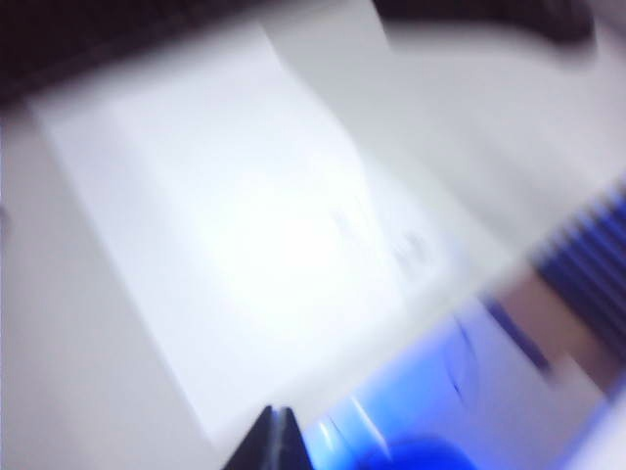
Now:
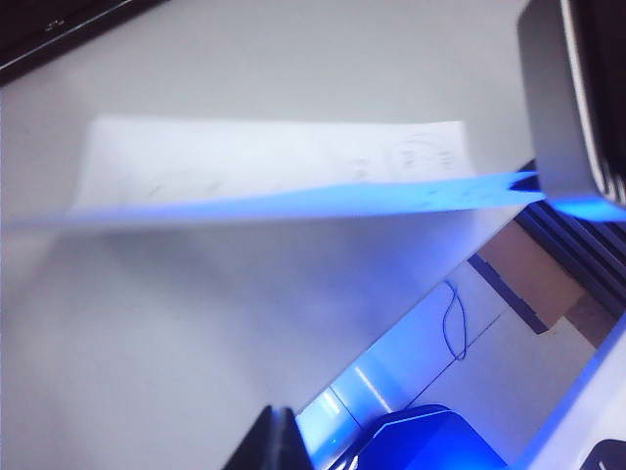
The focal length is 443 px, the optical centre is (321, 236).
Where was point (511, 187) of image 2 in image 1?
moved
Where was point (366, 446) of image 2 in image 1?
out of view
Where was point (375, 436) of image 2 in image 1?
out of view
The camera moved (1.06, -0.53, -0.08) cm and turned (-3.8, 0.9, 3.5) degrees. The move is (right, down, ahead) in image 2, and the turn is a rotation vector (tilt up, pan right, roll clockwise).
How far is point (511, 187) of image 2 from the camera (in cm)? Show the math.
In image 1: it moved, so can't triangulate
Depth ≈ 22.2 cm
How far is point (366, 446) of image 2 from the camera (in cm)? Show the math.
In image 1: out of view, so can't triangulate
Depth ≈ 87.7 cm
